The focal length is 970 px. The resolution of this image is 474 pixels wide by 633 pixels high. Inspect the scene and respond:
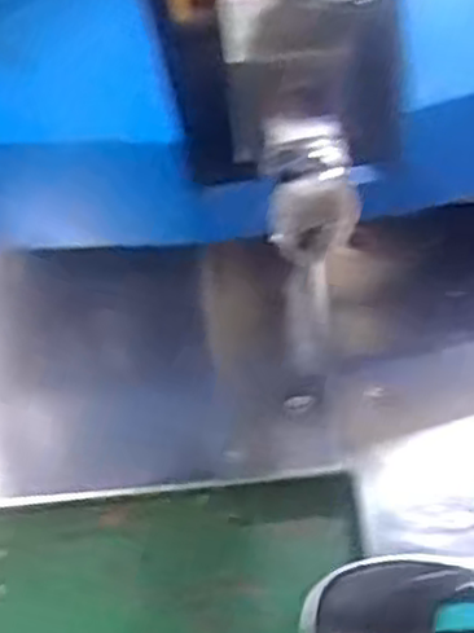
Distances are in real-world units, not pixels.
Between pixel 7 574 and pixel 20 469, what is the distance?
2.95 inches

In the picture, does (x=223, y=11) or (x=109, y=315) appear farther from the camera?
(x=109, y=315)

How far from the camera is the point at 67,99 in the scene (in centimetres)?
60.7

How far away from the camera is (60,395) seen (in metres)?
0.77

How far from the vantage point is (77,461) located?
0.72 metres

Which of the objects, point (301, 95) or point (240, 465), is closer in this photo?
point (301, 95)

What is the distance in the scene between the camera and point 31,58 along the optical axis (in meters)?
0.62

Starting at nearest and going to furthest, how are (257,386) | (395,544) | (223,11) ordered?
1. (223,11)
2. (395,544)
3. (257,386)

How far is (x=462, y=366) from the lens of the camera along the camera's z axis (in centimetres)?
89.1

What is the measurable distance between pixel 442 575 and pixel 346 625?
6.8 centimetres

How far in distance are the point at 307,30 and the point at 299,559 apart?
36.0 cm

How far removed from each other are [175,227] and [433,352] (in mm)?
313

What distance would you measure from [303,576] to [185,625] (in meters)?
0.09

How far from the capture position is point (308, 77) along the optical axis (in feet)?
1.97

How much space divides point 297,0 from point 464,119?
13.6 centimetres

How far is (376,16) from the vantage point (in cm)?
55.9

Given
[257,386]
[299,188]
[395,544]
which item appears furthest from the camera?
[257,386]

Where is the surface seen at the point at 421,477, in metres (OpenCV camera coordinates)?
(0.132, 0.115, 0.681)

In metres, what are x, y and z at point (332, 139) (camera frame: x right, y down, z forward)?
(0.056, -0.103, 0.566)

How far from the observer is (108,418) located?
76.4cm

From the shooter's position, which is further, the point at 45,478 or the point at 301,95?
the point at 45,478

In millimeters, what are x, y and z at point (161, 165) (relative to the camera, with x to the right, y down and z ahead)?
(-47, -94, 611)

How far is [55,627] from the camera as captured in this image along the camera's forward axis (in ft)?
2.23
